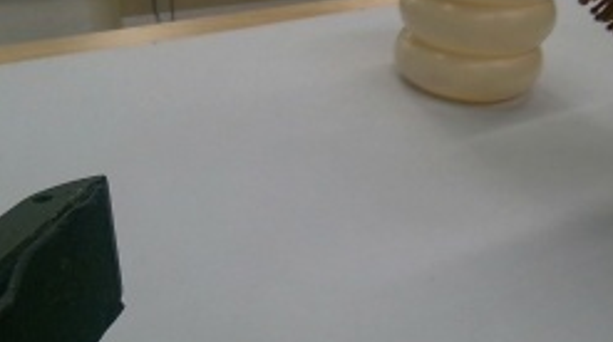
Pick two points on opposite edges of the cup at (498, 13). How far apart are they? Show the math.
True span ≈ 10.0 cm
Edge pixels: (400, 3), (555, 20)
Apparent span = √((555 − 400)² + (20 − 3)²) = 156 px
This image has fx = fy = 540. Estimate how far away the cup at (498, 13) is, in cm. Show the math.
Depth = focal length × true span / apparent span = 540 × 10.0 / 156 = 34.6 cm
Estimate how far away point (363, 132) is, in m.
0.330
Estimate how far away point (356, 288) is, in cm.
22.3
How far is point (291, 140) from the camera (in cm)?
31.9
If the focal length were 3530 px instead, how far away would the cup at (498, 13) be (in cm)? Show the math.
Depth = focal length × true span / apparent span = 3530 × 10.0 / 156 = 226.3 cm
